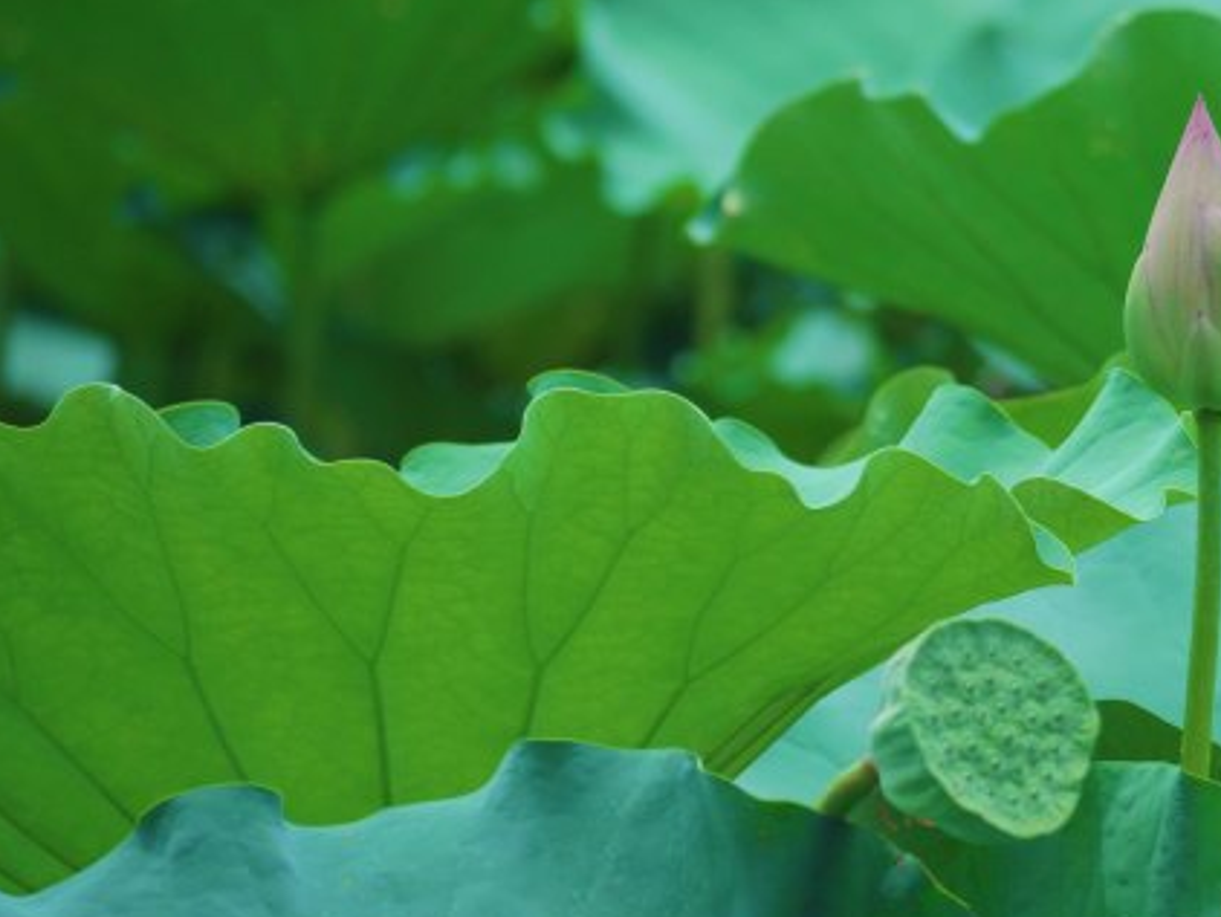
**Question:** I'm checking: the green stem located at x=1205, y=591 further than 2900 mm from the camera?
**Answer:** no

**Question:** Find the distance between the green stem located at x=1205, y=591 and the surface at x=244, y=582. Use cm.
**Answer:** I'd say 32.3 cm.

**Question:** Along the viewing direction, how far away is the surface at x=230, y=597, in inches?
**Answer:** 57.8 in, roughly.

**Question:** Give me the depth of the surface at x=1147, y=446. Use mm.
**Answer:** Maybe 1526 mm.

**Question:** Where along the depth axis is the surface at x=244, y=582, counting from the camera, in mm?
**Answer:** Somewhere near 1465 mm.

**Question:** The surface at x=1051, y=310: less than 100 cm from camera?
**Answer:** no

